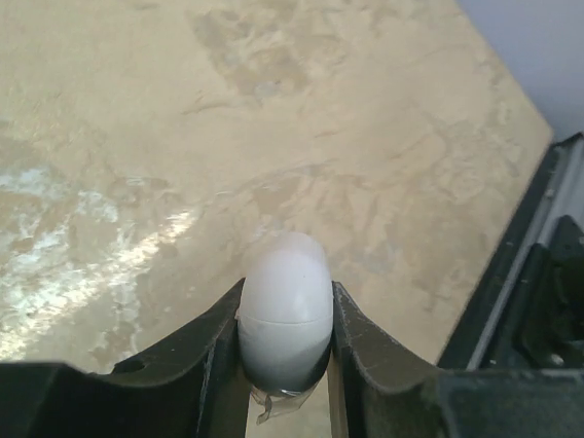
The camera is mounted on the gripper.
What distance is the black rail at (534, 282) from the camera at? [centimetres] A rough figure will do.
35 centimetres.
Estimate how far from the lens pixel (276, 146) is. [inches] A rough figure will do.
11 inches.
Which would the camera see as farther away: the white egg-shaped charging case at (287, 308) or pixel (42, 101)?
Pixel (42, 101).
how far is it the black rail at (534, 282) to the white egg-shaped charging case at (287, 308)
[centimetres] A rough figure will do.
34 centimetres.
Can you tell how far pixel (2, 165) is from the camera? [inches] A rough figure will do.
8 inches.
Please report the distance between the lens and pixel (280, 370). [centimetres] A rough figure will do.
9 centimetres.
